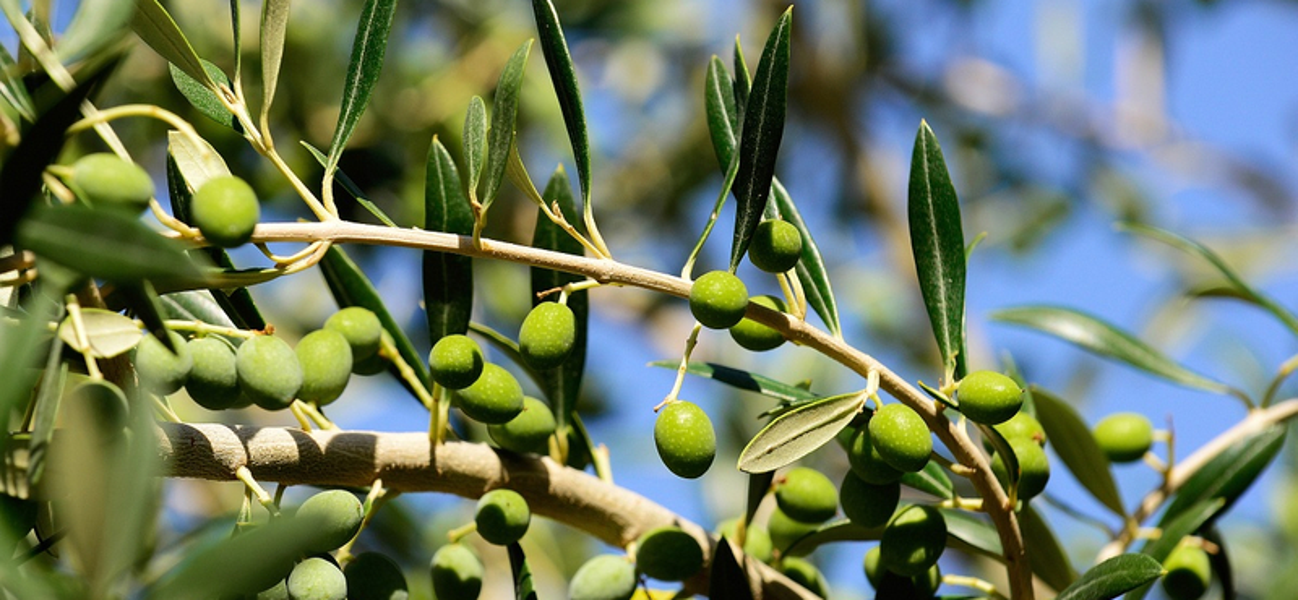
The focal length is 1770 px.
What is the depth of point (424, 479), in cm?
44.3
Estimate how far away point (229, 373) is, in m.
0.404
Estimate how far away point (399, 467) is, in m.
0.437
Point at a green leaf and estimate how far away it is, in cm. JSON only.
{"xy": [760, 137], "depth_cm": 41.5}
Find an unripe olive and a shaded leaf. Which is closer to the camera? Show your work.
Unripe olive: at (112, 182), depth ≈ 33.9 cm
Shaded leaf: at (936, 245), depth ≈ 45.8 cm
Depths: 33.9 < 45.8
Answer: unripe olive
